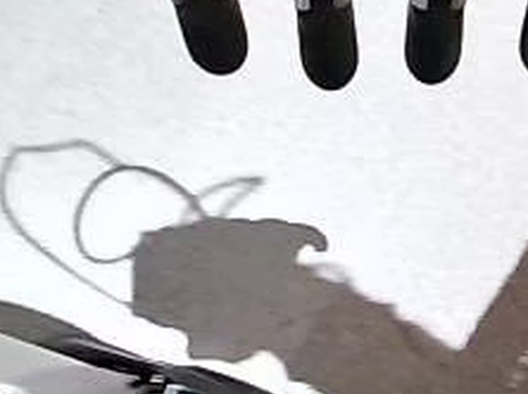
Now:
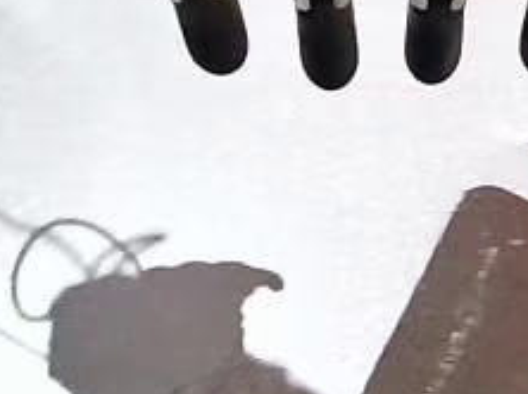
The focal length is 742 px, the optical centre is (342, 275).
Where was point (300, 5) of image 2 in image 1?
on the gripper
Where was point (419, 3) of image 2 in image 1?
on the gripper
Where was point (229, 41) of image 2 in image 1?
on the gripper
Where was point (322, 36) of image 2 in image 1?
on the gripper
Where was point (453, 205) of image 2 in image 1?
out of view
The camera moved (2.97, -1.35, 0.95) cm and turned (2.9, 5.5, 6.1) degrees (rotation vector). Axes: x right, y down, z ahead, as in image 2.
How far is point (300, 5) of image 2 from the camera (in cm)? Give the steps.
In image 1: it moves with the camera, so can't triangulate
Depth ≈ 17.5 cm
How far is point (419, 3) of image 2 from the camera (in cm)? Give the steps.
In image 1: it moves with the camera, so can't triangulate
Depth ≈ 17.8 cm
